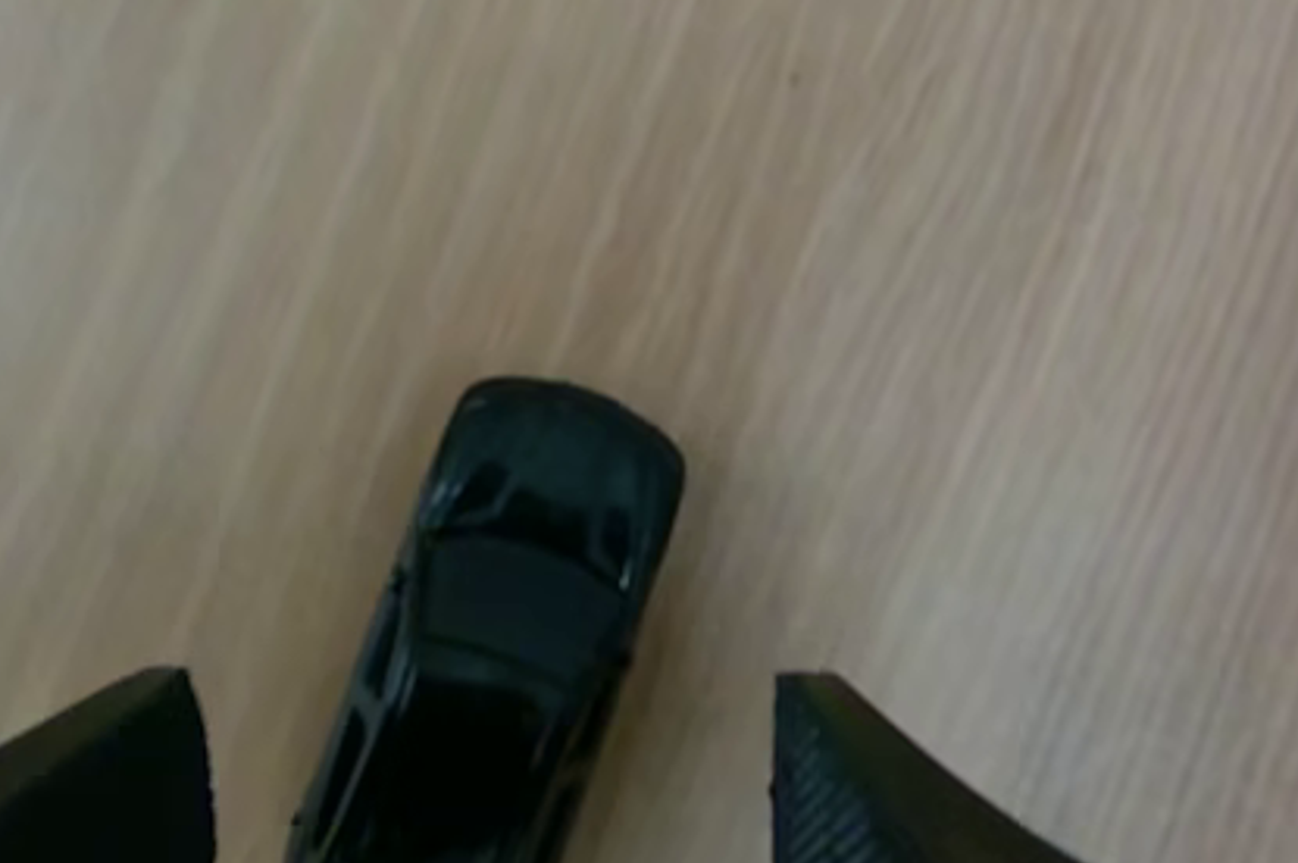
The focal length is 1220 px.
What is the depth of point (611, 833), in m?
0.14
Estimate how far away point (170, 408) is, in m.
0.14
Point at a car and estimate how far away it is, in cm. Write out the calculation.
Position in the image: (489, 705)
Opposite edges: (360, 660), (599, 744)
Span in the image = √((599 - 360)² + (744 - 660)²) = 253 px
Actual span ≈ 2.7 cm
Depth = focal length × actual span / span in the image = 1220 × 2.7 / 253 = 13.0 cm
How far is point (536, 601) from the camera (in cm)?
12.8
